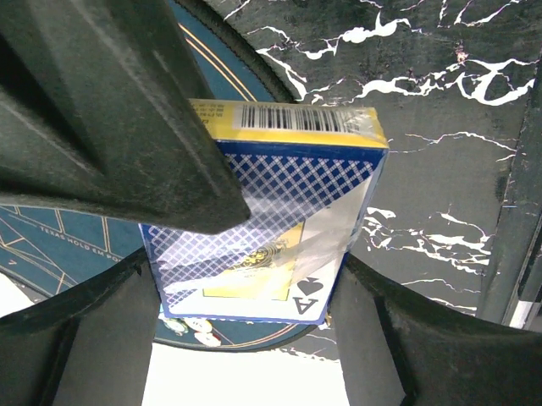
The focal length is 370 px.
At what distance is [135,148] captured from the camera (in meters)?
0.074

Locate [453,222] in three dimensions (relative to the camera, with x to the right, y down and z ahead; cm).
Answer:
(13.6, 1.4, 28.0)

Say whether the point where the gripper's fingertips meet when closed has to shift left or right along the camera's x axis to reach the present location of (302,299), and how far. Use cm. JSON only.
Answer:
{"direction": "right", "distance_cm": 2.2}

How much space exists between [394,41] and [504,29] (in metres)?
0.052

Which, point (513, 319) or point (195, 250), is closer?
point (195, 250)

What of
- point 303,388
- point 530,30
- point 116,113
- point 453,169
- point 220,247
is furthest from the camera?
point 303,388

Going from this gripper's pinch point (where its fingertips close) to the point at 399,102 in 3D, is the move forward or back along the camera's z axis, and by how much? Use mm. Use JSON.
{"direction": "forward", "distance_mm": 81}

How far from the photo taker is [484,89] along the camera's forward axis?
212 millimetres

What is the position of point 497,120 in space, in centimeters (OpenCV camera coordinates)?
(13.3, -4.9, 22.2)

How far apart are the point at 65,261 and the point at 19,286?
0.221 meters

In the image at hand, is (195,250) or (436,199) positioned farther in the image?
(436,199)

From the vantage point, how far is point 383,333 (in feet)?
0.279

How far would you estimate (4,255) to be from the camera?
0.528 metres

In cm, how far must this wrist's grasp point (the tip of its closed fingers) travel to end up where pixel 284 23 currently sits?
14.1

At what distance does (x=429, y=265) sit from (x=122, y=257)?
341 millimetres

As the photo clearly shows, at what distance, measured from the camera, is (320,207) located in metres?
0.103

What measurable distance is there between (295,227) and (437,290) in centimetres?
27.9

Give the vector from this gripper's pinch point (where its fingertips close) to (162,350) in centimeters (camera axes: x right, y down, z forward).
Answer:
(-18.4, 24.5, 49.0)

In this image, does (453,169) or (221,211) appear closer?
(221,211)

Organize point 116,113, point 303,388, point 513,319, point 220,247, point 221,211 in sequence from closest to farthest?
point 116,113, point 221,211, point 220,247, point 513,319, point 303,388

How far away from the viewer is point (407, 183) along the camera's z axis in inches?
10.53

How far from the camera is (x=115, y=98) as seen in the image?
0.066 m

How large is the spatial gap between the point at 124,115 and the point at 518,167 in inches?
9.90

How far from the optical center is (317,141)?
3.48 inches

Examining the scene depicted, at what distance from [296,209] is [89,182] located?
0.054 meters

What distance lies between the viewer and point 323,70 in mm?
227

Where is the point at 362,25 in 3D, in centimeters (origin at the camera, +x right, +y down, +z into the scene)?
(5.0, -9.8, 20.5)
